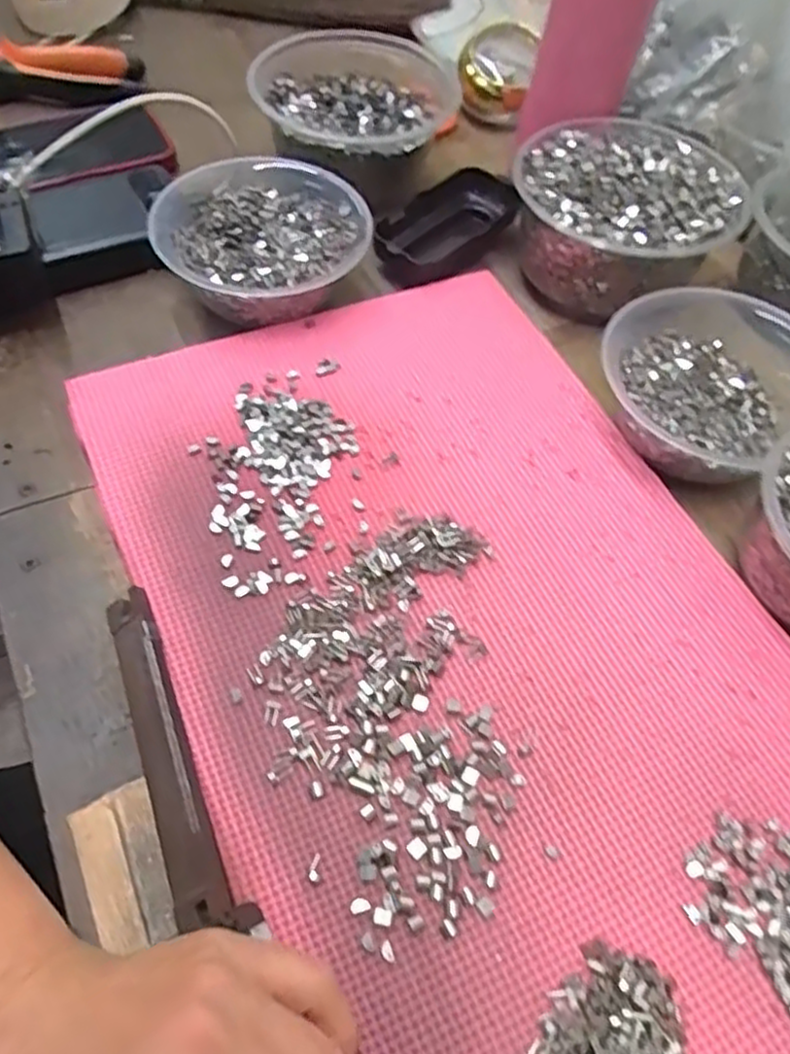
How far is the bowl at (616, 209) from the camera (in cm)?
43.3
